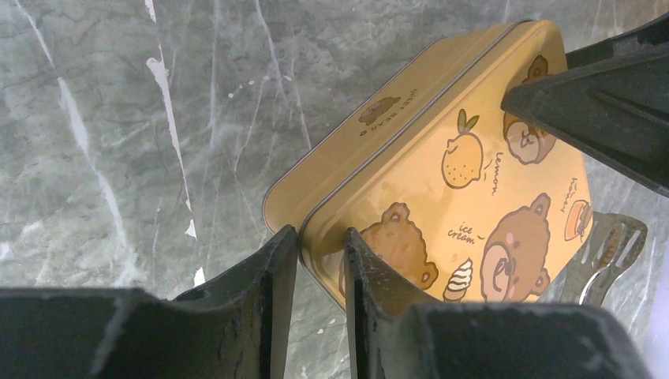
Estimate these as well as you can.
Is the tin at (442,158) out past 270 mm from the camera? -> No.
Let me know whether the spot at (510,126) is farther from the camera than 400 mm. -> No.
I'd like the distance from the camera to the spot at (187,272). -> 192 mm.
Can you tell how far the spot at (147,127) is from the camera? -> 167 mm.
